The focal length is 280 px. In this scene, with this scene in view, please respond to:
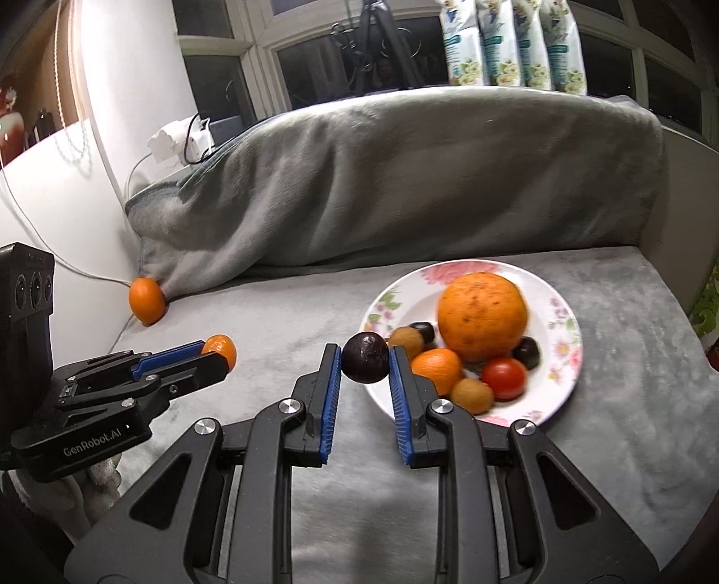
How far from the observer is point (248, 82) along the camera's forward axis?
2.479ft

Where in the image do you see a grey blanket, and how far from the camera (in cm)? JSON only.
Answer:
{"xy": [404, 189], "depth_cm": 26.9}

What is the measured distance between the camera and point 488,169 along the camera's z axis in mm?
240

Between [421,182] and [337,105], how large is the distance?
0.396ft

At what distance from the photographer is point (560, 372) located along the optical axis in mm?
151

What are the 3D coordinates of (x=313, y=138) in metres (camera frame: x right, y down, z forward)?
(-0.048, -0.157, 0.250)

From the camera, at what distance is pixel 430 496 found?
0.442 ft

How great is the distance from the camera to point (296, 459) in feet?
0.221

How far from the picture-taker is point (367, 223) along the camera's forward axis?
11.73 inches

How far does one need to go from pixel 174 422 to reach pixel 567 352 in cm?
35.7

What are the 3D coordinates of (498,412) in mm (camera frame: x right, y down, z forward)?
(92, 81, 155)

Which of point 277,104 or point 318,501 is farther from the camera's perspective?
point 277,104

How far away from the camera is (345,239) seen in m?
0.315

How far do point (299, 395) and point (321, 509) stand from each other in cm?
12.1

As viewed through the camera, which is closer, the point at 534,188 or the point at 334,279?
the point at 534,188

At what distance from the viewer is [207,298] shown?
37.2cm

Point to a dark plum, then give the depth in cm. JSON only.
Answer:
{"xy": [365, 363], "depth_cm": 11.6}

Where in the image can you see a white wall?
[117,112]

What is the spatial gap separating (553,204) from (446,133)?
0.484 ft

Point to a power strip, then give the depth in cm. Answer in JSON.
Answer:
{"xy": [179, 139], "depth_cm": 29.1}

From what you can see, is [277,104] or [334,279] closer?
[334,279]
